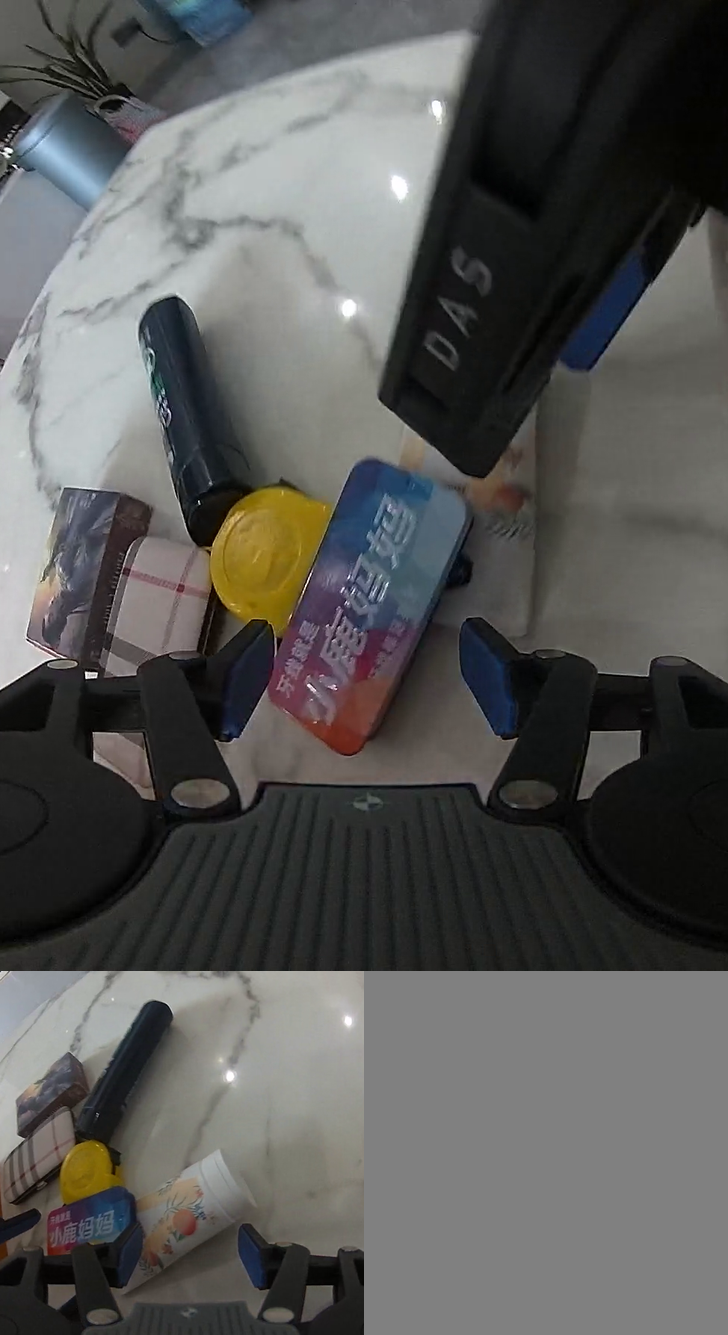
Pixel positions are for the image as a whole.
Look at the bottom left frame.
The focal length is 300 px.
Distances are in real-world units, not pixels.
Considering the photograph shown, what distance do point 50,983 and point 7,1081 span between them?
1.374 metres

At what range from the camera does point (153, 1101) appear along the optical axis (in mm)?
244

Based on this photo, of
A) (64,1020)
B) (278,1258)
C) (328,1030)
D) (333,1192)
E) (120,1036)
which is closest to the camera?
(278,1258)

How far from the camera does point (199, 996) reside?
0.902ft

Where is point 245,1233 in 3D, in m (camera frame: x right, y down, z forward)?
(0.024, 0.031, 0.112)

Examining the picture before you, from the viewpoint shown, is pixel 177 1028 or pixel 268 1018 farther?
pixel 177 1028

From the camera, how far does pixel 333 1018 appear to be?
0.203 meters

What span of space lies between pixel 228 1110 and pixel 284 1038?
77 millimetres

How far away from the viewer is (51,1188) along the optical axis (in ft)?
0.845

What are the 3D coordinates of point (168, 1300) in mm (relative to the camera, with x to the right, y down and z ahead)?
(-9, 95, 177)

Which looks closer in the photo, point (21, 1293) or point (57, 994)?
point (21, 1293)

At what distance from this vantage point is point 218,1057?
23.3 centimetres

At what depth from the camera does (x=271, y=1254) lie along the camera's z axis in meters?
0.090

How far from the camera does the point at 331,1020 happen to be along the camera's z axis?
20.3 cm

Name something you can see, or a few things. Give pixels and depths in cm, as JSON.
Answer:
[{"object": "bench", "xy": [316, 1070], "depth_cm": 19.3}]

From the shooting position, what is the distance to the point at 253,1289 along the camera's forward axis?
159mm

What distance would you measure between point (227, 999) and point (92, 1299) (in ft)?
0.896
